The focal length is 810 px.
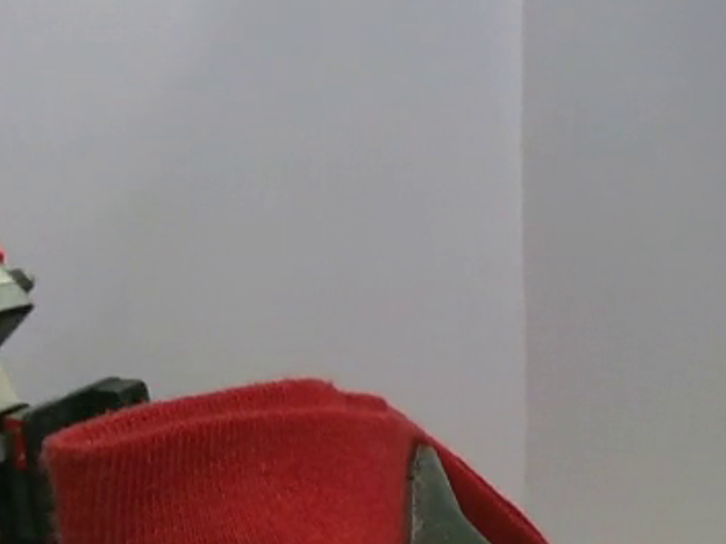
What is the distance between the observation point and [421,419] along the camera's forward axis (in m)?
0.932

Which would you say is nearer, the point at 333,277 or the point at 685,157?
the point at 685,157

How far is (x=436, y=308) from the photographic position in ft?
2.984

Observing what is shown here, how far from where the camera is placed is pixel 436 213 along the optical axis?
0.886 metres

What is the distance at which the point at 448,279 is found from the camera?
90.9 centimetres

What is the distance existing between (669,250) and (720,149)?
0.361 ft

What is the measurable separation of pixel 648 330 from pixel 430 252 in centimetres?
24.7

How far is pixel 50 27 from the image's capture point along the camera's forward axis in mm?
693

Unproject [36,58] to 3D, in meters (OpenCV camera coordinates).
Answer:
(-0.261, -0.169, 0.692)

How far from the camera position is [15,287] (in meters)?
0.297

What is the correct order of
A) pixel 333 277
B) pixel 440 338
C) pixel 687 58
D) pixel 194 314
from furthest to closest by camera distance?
pixel 440 338 → pixel 333 277 → pixel 194 314 → pixel 687 58

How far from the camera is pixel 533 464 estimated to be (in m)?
1.013

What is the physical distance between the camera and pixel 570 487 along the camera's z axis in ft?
3.109

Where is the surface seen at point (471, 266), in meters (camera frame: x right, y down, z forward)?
(0.124, -0.005, 0.919)

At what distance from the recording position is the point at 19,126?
2.281 feet

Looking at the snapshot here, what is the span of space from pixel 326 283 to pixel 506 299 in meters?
0.235

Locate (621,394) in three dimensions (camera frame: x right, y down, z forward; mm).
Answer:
(279, 132, 846)

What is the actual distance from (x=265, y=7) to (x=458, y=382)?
17.91 inches

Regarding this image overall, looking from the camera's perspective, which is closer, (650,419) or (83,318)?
(83,318)

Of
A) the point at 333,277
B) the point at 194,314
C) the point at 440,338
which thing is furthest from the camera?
the point at 440,338

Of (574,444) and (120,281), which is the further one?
(574,444)

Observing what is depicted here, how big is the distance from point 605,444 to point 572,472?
0.268 feet

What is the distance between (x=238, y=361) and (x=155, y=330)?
8.8cm
